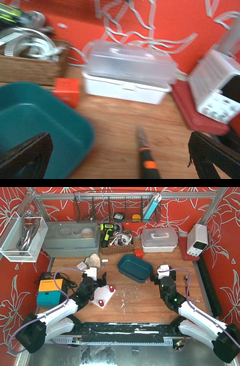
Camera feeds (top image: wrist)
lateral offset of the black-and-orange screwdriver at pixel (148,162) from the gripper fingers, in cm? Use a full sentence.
For the fingers to line up with the black-and-orange screwdriver at pixel (148,162), the hand should shift 6 centimetres to the right.

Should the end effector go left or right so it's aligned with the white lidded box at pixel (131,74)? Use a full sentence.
To line up with the white lidded box at pixel (131,74), the gripper must shift right.

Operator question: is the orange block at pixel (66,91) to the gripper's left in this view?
yes

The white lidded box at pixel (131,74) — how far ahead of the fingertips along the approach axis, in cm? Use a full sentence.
The axial distance from the jaws to the white lidded box at pixel (131,74) is 32 centimetres.

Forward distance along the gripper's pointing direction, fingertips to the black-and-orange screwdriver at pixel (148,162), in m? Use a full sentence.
The approach-axis offset between the TCP and the black-and-orange screwdriver at pixel (148,162) is 0.12 metres.

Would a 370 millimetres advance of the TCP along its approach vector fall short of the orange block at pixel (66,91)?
no

